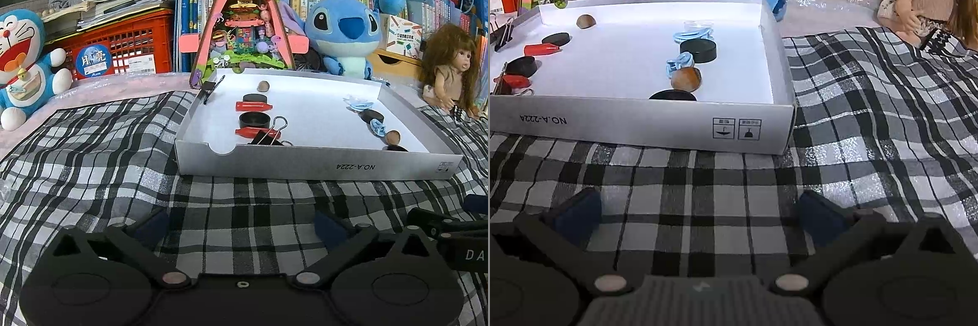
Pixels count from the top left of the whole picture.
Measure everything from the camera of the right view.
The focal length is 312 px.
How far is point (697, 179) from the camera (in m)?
0.161
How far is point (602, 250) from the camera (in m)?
0.127
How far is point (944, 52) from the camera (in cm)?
30.2
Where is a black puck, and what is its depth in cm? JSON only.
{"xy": [698, 50], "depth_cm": 26.7}
